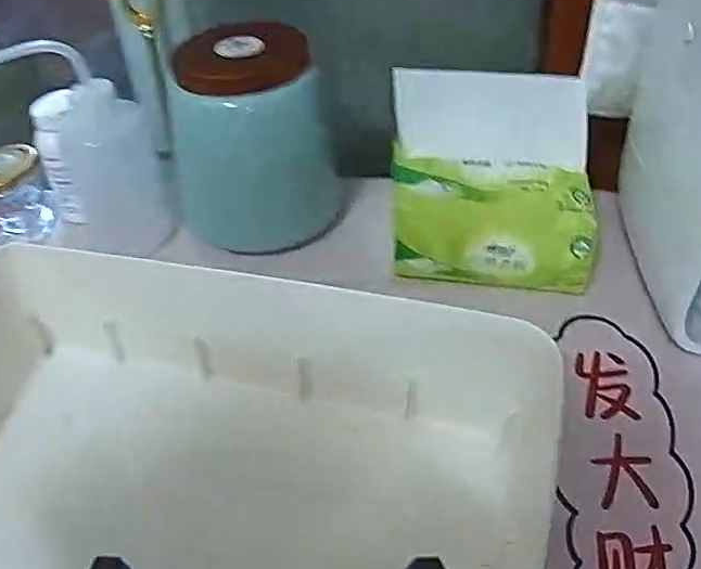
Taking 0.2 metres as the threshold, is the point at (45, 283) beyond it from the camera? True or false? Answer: True
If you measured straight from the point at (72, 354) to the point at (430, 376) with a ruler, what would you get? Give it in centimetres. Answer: 22.1 centimetres
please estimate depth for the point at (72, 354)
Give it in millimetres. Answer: 387 millimetres
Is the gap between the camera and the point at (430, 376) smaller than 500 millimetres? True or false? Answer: True
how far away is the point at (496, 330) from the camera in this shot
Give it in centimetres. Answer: 29.6 centimetres
